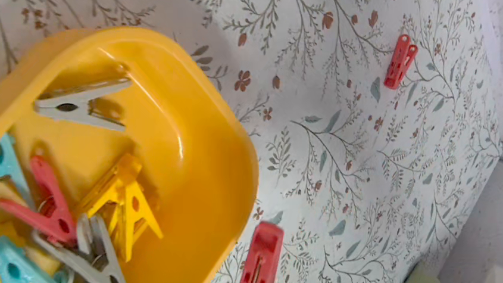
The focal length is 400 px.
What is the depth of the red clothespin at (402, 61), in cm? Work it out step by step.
True size: about 5.4 cm
Edges: (393, 88), (410, 39)
Apparent size = sqrt((410 - 393)^2 + (88 - 39)^2) = 52 px
Depth = focal length * true size / apparent size = 400 * 5.4 / 52 = 41.5 cm
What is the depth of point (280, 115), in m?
0.353
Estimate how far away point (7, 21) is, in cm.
20.3
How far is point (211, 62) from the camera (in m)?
0.291
